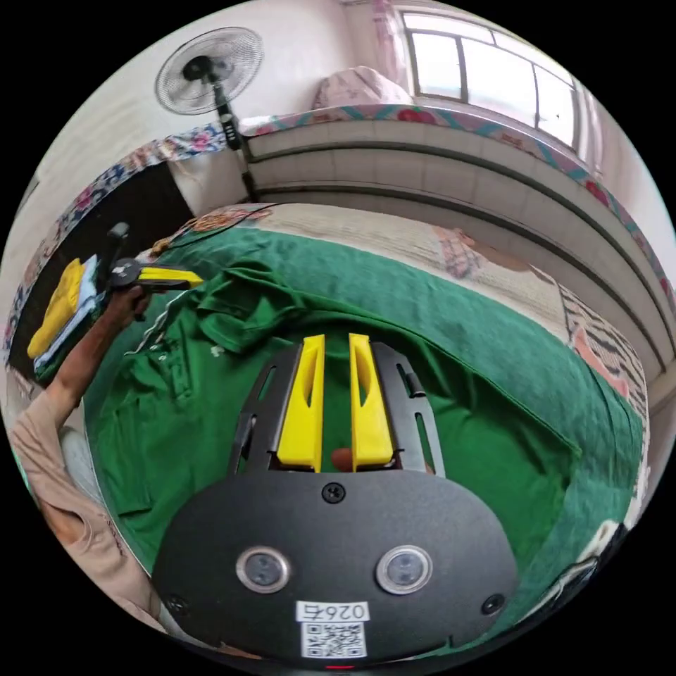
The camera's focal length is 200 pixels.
distance camera the spot at (190,257)
I'd estimate 617 mm.
quick check: the spot at (481,275) or the spot at (243,392) closer to cam?
Going with the spot at (243,392).
Distance from the spot at (354,484) to the spot at (293,206)?
It's about 967 mm.
So how far away from us is the spot at (293,206) in this picture?
I'd say 741 mm.
How far away does the spot at (180,330) sit from the point where this was shot?
It's about 399 mm away.
hey which is further back, the spot at (184,248) or the spot at (354,484)
The spot at (184,248) is further away.
I'm wondering how far the spot at (184,248) is from the spot at (481,275).
Roughly 1124 mm in a straight line.
